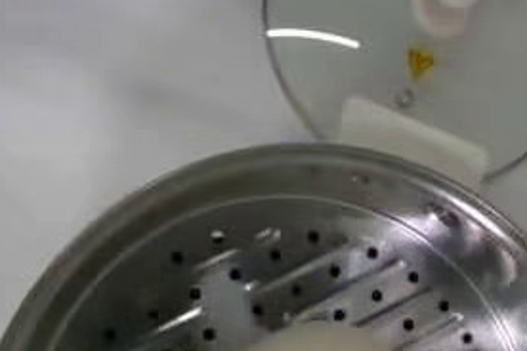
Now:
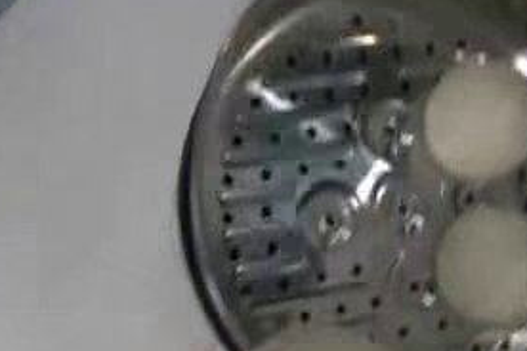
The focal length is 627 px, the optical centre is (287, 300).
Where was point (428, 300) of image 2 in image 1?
out of view
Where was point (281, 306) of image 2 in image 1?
out of view
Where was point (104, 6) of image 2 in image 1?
out of view
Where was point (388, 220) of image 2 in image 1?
out of view
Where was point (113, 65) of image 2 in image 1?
out of view
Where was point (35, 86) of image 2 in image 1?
out of view
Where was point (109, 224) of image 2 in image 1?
out of view
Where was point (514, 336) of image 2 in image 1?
out of view
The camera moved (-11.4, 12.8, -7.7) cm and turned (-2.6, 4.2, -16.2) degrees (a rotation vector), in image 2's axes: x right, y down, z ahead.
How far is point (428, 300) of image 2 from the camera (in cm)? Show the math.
In image 1: out of view, so can't triangulate
Estimated depth ~ 42.3 cm
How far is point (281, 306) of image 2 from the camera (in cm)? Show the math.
In image 1: out of view, so can't triangulate
Estimated depth ~ 39.8 cm
